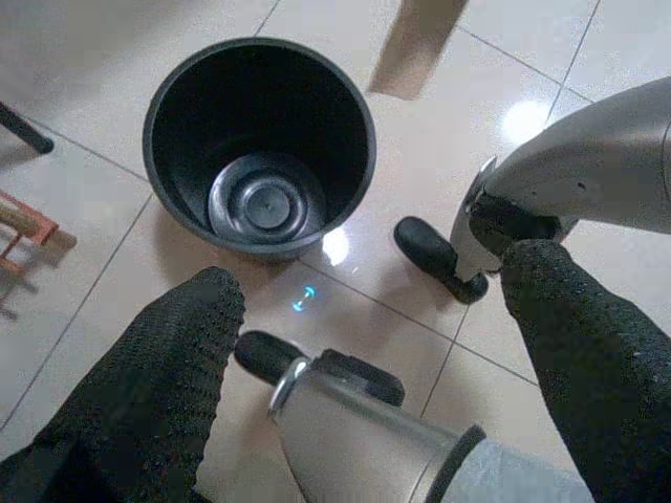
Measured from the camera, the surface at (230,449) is 24 inches away.
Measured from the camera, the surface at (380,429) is 8 inches away.
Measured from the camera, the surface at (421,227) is 27 inches away.
